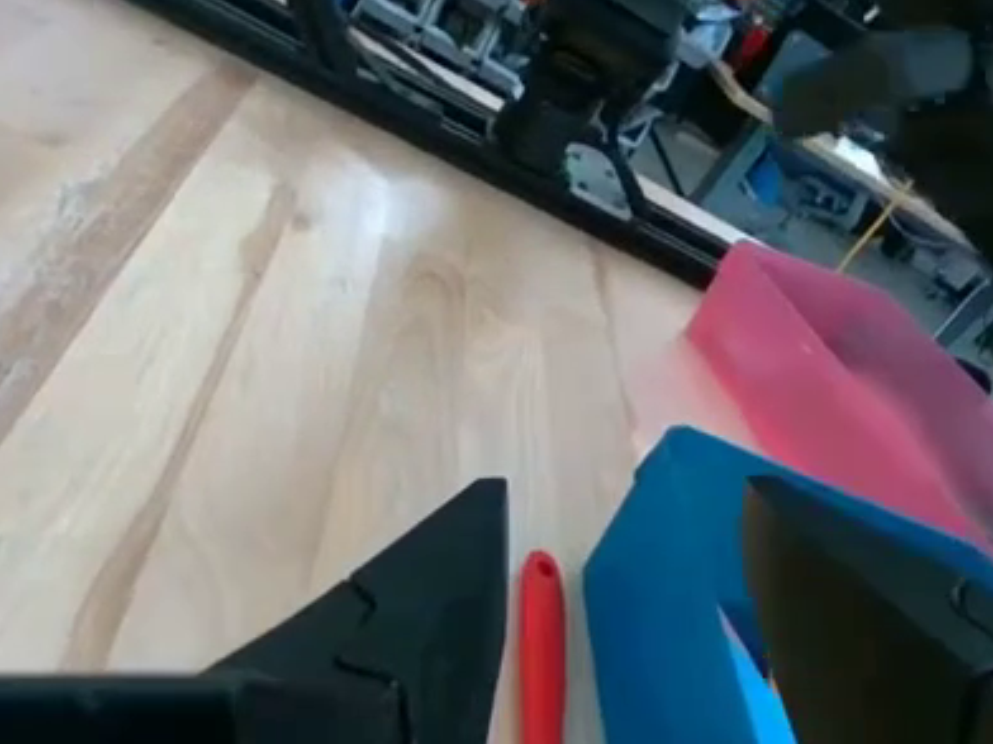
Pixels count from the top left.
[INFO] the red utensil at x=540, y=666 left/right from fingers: 12 mm left.
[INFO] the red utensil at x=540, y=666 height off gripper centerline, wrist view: 124 mm down.
